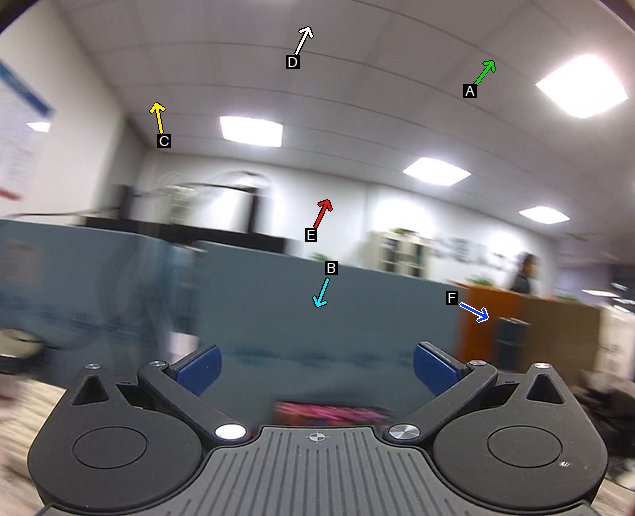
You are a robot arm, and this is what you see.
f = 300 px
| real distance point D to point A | 1.29 metres |
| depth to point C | 2.43 metres |
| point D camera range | 1.47 metres |
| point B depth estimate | 0.41 metres |
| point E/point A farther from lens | point E |
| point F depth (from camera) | 0.58 metres |
